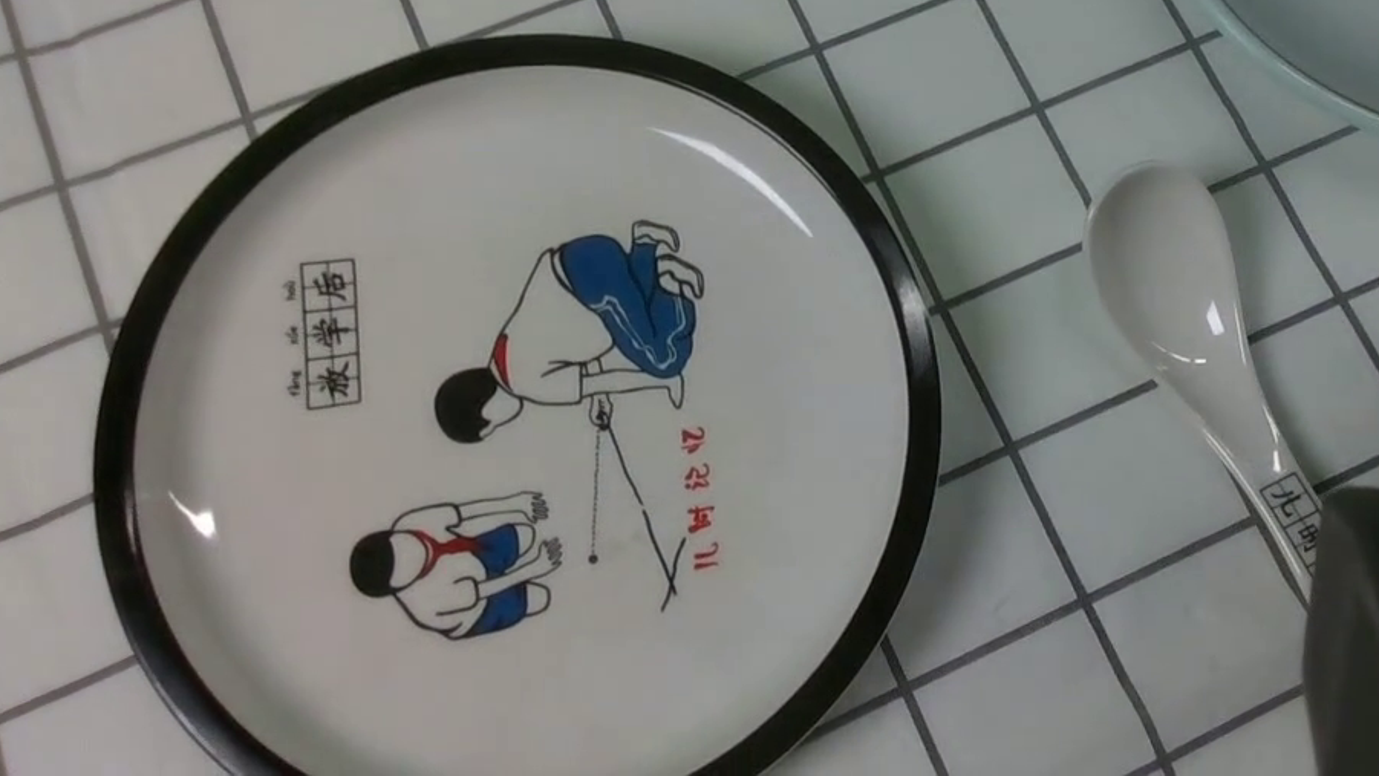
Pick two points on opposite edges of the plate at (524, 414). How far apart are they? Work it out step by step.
Actual size ≈ 18.8 cm
Opposite edges: (101, 406), (937, 406)
Size in the image = 937 - 101 = 836 px
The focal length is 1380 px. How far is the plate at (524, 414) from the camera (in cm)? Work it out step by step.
Distance = focal length × actual size / size in the image = 1380 × 18.8 / 836 = 31.0 cm
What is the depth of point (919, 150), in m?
0.364
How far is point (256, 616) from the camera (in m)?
0.311
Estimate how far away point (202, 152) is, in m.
0.353
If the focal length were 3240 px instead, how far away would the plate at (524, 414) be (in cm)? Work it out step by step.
Distance = focal length × actual size / size in the image = 3240 × 18.8 / 836 = 72.9 cm
